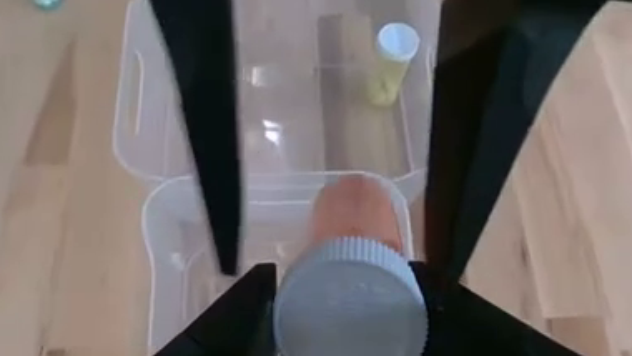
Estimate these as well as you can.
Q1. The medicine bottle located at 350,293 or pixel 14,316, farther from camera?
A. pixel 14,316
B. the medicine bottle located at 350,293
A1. A. pixel 14,316

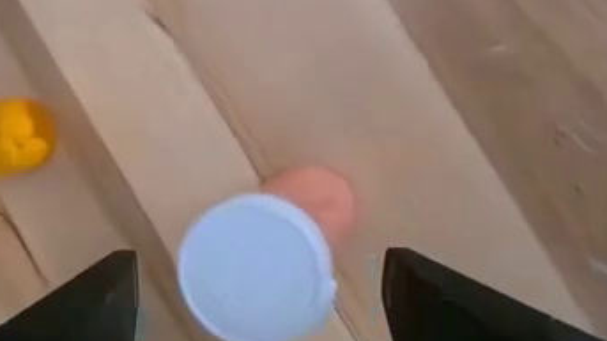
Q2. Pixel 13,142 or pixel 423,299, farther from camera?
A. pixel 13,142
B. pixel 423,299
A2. A. pixel 13,142

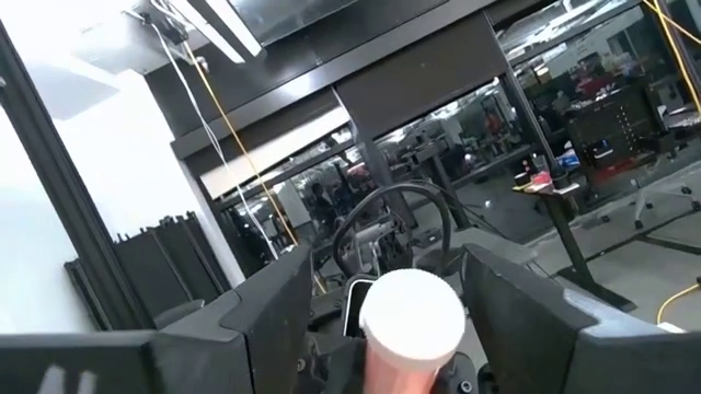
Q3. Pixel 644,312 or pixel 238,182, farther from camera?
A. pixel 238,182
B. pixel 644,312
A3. A. pixel 238,182

